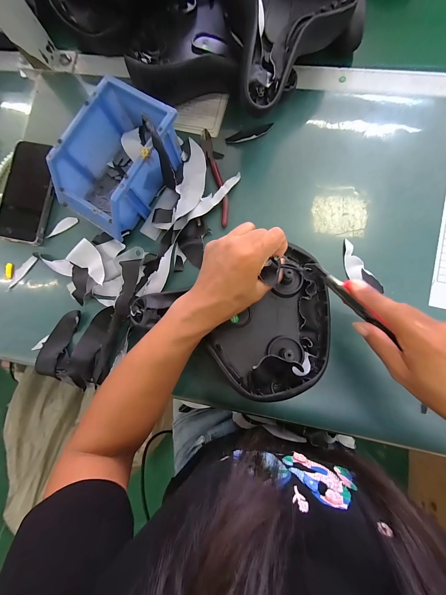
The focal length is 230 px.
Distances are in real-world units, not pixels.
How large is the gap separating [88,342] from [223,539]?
28.5 centimetres

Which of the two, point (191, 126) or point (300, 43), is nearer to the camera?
point (300, 43)

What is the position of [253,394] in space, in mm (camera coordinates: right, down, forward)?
(32, 102, 238)

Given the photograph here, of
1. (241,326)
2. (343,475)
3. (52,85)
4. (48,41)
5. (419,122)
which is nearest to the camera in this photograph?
(343,475)

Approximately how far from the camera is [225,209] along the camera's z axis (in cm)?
33.5

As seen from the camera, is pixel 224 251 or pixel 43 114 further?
pixel 43 114

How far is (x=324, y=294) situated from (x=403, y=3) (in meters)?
0.594

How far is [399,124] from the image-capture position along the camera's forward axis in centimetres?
34.2

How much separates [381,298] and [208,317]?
0.162m

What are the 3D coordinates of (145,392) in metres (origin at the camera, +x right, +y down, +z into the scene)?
(-0.080, 0.098, 0.234)

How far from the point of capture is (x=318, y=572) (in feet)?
0.441

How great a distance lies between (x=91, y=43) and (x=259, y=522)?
66.6 cm

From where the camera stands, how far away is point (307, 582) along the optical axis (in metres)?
0.130

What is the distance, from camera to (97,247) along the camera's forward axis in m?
0.352

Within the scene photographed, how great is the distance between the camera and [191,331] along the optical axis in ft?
0.739

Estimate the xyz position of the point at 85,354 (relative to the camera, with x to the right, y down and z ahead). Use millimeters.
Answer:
(-198, 81, 326)

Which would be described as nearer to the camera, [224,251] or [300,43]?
[224,251]

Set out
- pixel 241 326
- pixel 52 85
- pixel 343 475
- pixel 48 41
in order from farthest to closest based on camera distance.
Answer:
1. pixel 52 85
2. pixel 48 41
3. pixel 241 326
4. pixel 343 475

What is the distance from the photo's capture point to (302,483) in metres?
0.172

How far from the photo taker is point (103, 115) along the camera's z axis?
325 millimetres

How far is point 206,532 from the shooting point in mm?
132

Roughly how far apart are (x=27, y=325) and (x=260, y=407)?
0.381 m

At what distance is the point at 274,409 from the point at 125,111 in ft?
1.616
